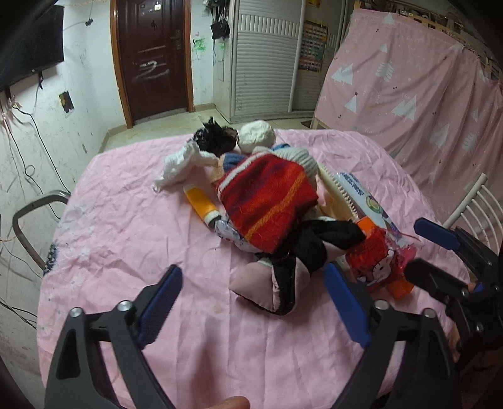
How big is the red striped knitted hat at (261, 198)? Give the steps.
True size ≈ 7.1 cm
Edges: (235, 228), (295, 162)
Size in the image = √((295 - 235)² + (228 - 162)²) = 89 px
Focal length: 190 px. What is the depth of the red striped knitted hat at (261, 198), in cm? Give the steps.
Depth = focal length · true size / size in the image = 190 · 7.1 / 89 = 15.2 cm
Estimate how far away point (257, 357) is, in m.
0.11
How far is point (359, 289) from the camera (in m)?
0.08
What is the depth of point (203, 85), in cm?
194.2
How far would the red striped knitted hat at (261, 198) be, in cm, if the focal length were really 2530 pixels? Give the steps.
Depth = focal length · true size / size in the image = 2530 · 7.1 / 89 = 201.8 cm
